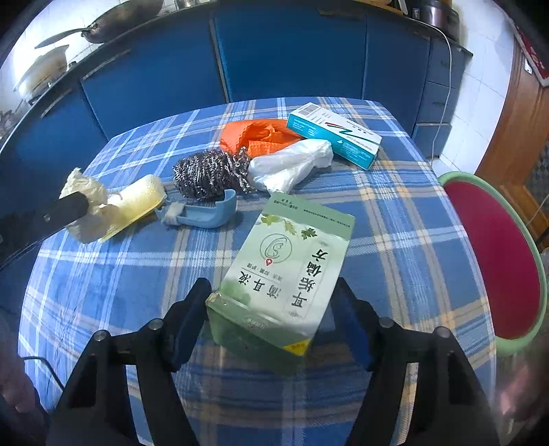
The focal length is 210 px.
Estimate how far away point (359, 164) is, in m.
0.176
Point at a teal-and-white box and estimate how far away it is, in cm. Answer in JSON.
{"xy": [336, 136], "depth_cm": 16.9}
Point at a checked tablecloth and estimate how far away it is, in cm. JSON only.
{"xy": [102, 274], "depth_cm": 14.6}
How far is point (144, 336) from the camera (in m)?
0.064
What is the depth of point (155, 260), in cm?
15.0
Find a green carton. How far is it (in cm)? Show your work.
Location: (284, 268)
Endpoints: (234, 259), (329, 300)
Size in pixels = sqrt((329 - 234)^2 + (300 - 259)^2) = 103 px
True size: about 5.3 cm
Depth = focal length * true size / size in pixels = 210 * 5.3 / 103 = 10.8 cm
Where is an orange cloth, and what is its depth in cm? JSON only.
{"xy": [254, 137], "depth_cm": 17.4}
